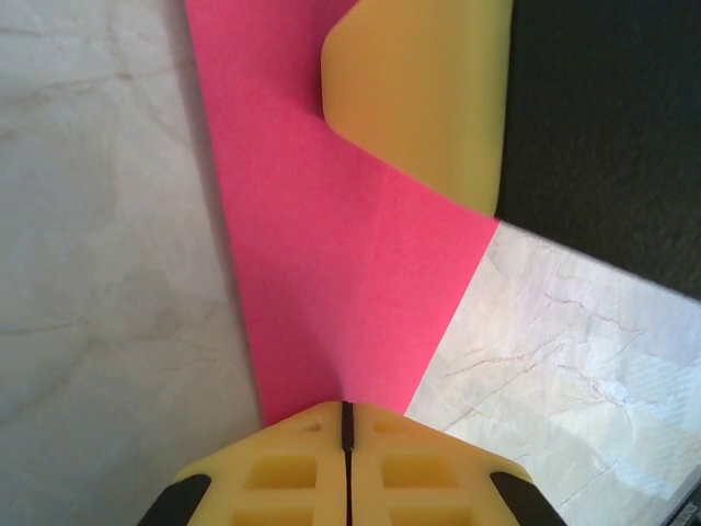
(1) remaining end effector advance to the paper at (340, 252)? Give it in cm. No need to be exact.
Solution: Projected onto the approach axis, the distance from the fingertips to the paper at (340, 252) comes to 1 cm.
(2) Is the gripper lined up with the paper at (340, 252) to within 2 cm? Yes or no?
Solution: no
